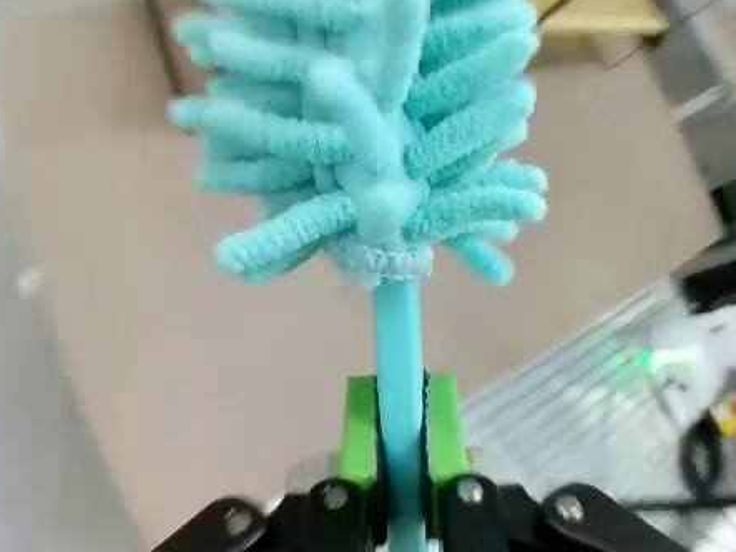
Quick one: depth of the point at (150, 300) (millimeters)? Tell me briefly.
Around 564 millimetres.
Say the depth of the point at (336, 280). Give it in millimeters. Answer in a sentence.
Its depth is about 666 millimetres.
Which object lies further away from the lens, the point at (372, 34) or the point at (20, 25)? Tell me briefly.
the point at (20, 25)
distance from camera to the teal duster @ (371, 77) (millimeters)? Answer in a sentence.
The depth is 107 millimetres.
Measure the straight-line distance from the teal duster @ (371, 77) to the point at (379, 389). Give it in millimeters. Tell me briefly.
Looks like 66 millimetres.
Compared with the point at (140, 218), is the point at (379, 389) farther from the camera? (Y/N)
N.
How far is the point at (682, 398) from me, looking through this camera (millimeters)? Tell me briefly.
Roughly 1066 millimetres from the viewpoint.
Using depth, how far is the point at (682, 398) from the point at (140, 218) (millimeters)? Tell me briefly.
Straight line: 1022 millimetres.
